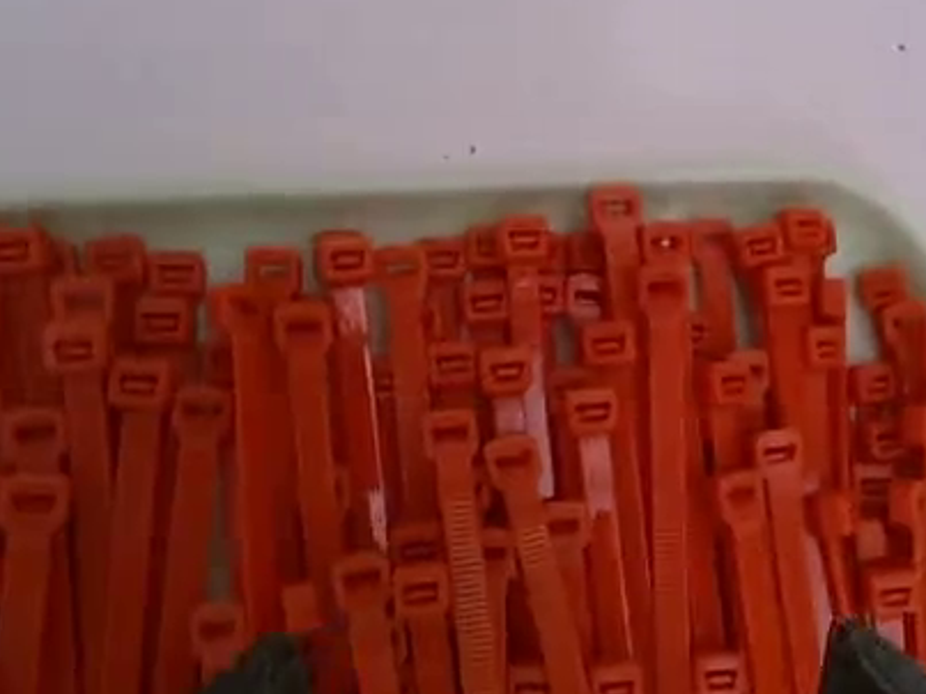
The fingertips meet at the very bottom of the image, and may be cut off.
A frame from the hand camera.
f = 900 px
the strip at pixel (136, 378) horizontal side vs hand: Left
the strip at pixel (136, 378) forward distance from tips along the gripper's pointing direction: 5.7 centimetres
